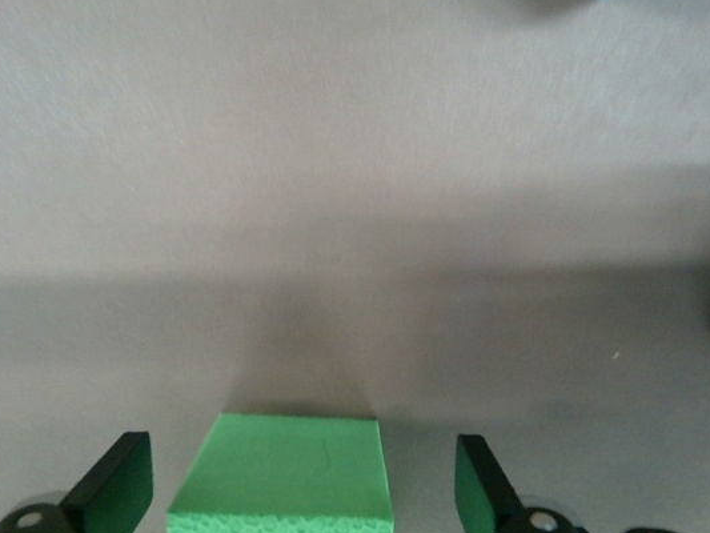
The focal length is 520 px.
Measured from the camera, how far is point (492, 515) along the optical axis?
0.383ft

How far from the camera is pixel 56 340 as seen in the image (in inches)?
7.33

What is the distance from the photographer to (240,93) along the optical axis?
17.4cm

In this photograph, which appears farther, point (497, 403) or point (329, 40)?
point (497, 403)

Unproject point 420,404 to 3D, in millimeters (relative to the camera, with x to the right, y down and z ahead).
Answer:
(24, 51, 192)

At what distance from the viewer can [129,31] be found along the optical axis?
17.0cm

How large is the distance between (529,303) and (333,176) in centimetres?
8.3

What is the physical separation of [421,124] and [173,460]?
154 mm

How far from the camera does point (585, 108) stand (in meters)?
0.177

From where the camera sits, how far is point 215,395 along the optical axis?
0.190 m

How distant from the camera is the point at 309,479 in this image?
0.485 feet

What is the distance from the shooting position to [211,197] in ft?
0.588

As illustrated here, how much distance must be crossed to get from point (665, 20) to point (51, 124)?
210 millimetres

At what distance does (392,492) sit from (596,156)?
5.64 inches

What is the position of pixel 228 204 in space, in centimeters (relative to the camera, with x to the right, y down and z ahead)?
(-4.4, -2.2, 18.0)

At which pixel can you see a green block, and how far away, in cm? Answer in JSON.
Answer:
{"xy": [280, 520], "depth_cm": 13.0}
